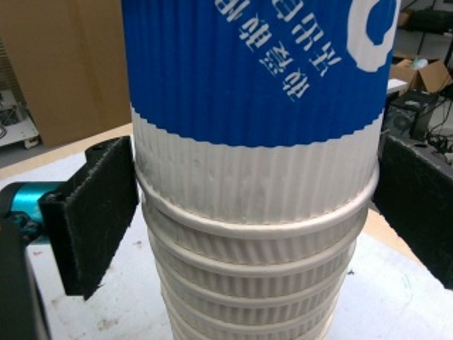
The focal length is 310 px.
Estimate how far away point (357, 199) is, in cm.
7.4
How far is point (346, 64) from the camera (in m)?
0.055
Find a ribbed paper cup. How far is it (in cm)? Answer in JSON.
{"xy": [258, 74], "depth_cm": 5.4}
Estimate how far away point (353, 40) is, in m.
0.053
